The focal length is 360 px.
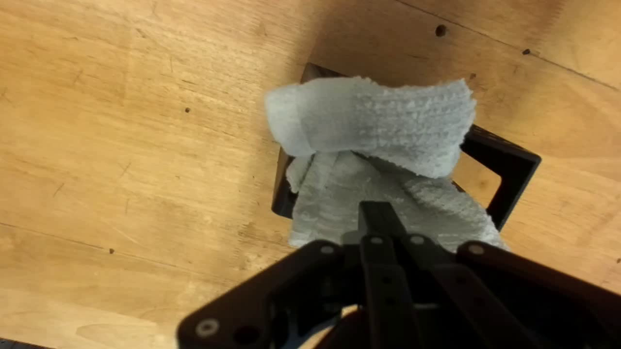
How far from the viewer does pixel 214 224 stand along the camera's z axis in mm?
355

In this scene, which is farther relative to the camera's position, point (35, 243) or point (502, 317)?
point (35, 243)

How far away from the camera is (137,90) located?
1.004 feet

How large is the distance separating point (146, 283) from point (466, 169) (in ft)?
1.142

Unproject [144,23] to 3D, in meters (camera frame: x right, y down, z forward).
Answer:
(-0.135, -0.124, 0.287)

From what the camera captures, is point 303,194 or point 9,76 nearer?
point 303,194

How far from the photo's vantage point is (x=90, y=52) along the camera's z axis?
29.4 cm

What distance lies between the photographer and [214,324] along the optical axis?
3.40 inches

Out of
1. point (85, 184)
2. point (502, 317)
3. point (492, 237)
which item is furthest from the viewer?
point (85, 184)

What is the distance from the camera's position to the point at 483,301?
0.291 ft

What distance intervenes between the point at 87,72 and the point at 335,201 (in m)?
0.254

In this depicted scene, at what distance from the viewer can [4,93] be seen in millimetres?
304

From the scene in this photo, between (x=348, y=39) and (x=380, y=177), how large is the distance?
0.159m

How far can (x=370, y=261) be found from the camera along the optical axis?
0.358 ft

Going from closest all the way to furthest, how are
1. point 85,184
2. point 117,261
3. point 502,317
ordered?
point 502,317 < point 85,184 < point 117,261

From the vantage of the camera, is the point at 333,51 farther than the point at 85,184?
No

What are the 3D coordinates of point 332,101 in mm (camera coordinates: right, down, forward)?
(8, -32, 150)

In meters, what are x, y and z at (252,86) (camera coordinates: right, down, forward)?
(-0.052, -0.078, 0.308)

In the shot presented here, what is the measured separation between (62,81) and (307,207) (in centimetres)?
26.0

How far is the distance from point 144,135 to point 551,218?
1.336 feet

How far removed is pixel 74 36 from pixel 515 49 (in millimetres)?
367

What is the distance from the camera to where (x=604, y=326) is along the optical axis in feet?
0.289

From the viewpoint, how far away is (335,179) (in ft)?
0.610
